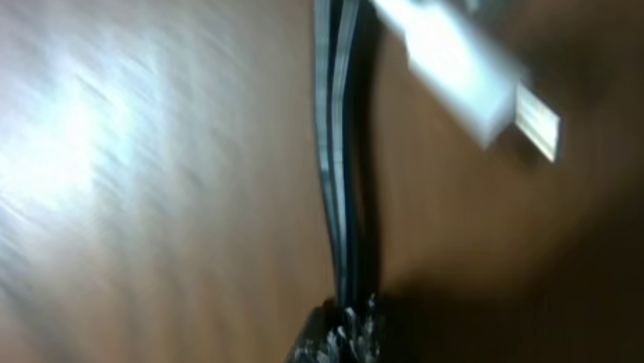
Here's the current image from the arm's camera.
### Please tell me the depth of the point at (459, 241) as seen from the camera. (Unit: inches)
Estimated at 3.6 in.

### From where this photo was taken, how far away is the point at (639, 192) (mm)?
Estimated at 87 mm.

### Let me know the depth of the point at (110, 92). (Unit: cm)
Around 9.1 cm.

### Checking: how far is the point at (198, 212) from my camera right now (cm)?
9.4 cm, roughly.

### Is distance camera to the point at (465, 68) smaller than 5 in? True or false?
True.

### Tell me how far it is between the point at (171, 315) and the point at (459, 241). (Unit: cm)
Around 6.4 cm.

